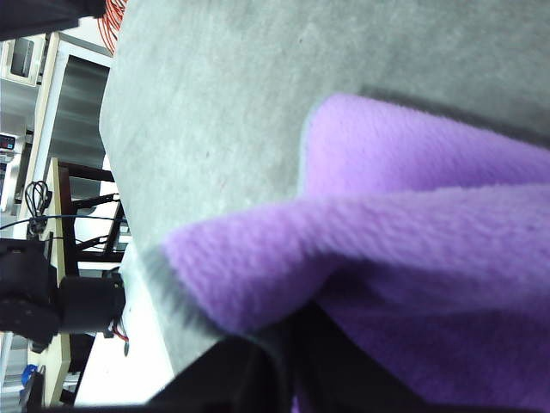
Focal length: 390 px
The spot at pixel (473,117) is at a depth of 133mm.
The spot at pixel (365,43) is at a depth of 179mm.
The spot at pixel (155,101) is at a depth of 436mm.
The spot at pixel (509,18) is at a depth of 127mm.
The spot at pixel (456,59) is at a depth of 141mm.
